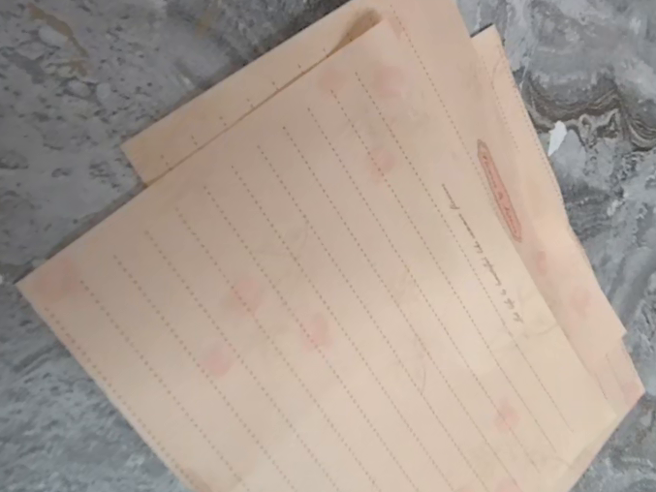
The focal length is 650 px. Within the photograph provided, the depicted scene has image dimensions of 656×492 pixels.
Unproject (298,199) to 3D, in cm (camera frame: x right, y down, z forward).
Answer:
(-0.6, -1.2, 17.1)

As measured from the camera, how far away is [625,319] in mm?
236

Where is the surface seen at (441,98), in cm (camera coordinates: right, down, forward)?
(3.4, -4.0, 18.4)

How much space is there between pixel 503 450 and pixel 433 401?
32mm

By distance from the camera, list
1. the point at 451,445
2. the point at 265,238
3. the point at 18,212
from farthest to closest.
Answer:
the point at 451,445 > the point at 265,238 > the point at 18,212

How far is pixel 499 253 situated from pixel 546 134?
0.143 ft

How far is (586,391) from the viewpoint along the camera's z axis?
0.730 feet

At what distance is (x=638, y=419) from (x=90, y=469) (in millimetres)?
189

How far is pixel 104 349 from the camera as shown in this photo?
155 millimetres

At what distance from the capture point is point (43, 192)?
0.148 metres

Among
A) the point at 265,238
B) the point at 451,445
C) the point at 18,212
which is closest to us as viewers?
the point at 18,212

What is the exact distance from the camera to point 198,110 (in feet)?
0.522

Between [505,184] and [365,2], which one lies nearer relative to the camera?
[365,2]

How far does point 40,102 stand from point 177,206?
3.5 centimetres

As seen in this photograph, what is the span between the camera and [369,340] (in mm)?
185

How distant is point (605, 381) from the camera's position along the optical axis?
0.745 ft

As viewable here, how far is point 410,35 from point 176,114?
68 mm

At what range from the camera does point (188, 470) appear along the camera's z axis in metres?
0.166

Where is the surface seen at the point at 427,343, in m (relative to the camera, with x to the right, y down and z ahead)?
(0.031, 0.026, 0.194)

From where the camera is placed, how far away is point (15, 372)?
14.9 cm

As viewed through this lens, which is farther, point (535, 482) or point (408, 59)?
point (535, 482)

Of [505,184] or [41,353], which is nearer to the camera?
[41,353]

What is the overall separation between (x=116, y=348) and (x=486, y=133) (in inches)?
4.51
